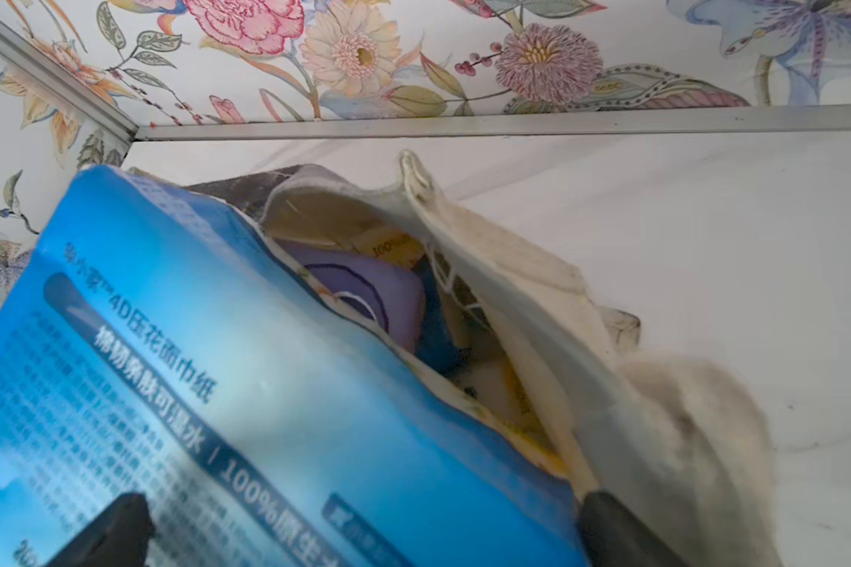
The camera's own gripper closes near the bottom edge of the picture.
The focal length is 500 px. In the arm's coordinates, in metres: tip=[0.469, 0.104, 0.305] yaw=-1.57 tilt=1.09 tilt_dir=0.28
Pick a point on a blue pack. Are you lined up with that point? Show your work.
Blue pack: at (370, 564)
Going straight down, the gripper lands at: (364, 525)
Offset right in the image: about 0.005 m
Offset up in the image: about -0.006 m
Image right, in the arm's axes = (cos(yaw), sin(yaw)) = (cos(-1.57), sin(-1.57)) = (0.001, -1.000)
Image up, in the arm's axes = (-sin(yaw), cos(yaw)) = (1.000, 0.001)
Move = offset right * image right + offset up * image up = 0.005 * (0.001, -1.000) + (-0.006) * (1.000, 0.001) = (-0.006, -0.005) m
New position = tip + move = (0.469, 0.104) + (-0.006, -0.005) = (0.463, 0.099) m
Length of the move = sqrt((-0.006)^2 + (-0.005)^2) = 0.008 m
Lined up (within 0.02 m)? 0.008 < 0.02, so yes
